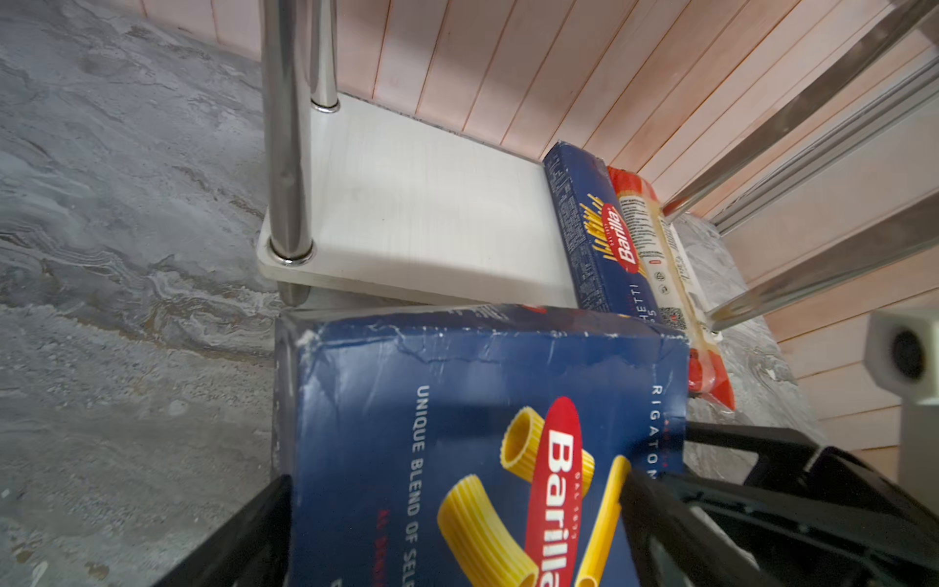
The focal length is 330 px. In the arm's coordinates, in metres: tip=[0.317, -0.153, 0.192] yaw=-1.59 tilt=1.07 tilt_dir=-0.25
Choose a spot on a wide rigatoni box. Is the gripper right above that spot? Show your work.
Wide rigatoni box: at (458, 380)
Where the gripper would land: (445, 495)
Offset right in the image ≈ -0.003 m
Offset up in the image ≈ 0.029 m
Image right, in the arm's axes = (cos(yaw), sin(yaw)) = (cos(-1.59), sin(-1.59)) = (-0.019, -1.000)
Image up, in the arm's axes = (-sin(yaw), cos(yaw)) = (1.000, -0.019)
Move = offset right · image right + offset up · image up = -0.003 · (-0.019, -1.000) + 0.029 · (1.000, -0.019) = (0.029, 0.002) m
Target = tip + move = (0.317, -0.153) + (0.029, 0.002) = (0.346, -0.151) m
Distance to move = √(0.029² + 0.002²) = 0.029 m
Lined up (within 0.02 m)? 0.029 ≥ 0.02, so no
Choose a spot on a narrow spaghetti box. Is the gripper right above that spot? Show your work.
Narrow spaghetti box: at (590, 238)
Where the gripper would land: (445, 495)
Offset right in the image ≈ 0.174 m
Offset up in the image ≈ 0.214 m
Image right, in the arm's axes = (cos(yaw), sin(yaw)) = (cos(-1.59), sin(-1.59)) = (-0.019, -1.000)
Image up, in the arm's axes = (-sin(yaw), cos(yaw)) = (1.000, -0.019)
Move = offset right · image right + offset up · image up = 0.174 · (-0.019, -1.000) + 0.214 · (1.000, -0.019) = (0.211, -0.178) m
Target = tip + move = (0.317, -0.153) + (0.211, -0.178) = (0.528, -0.331) m
Distance to move = √(0.211² + (-0.178)²) = 0.276 m
Lined up (within 0.02 m)? 0.276 ≥ 0.02, so no
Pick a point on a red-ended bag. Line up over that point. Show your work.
Red-ended bag: at (660, 264)
Where the gripper would land: (445, 495)
Offset right in the image ≈ 0.277 m
Offset up in the image ≈ 0.217 m
Image right, in the arm's axes = (cos(yaw), sin(yaw)) = (cos(-1.59), sin(-1.59)) = (-0.019, -1.000)
Image up, in the arm's axes = (-sin(yaw), cos(yaw)) = (1.000, -0.019)
Move = offset right · image right + offset up · image up = 0.277 · (-0.019, -1.000) + 0.217 · (1.000, -0.019) = (0.212, -0.281) m
Target = tip + move = (0.317, -0.153) + (0.212, -0.281) = (0.529, -0.434) m
Distance to move = √(0.212² + (-0.281)²) = 0.352 m
Lined up before the move (within 0.02 m)? 0.352 ≥ 0.02, so no
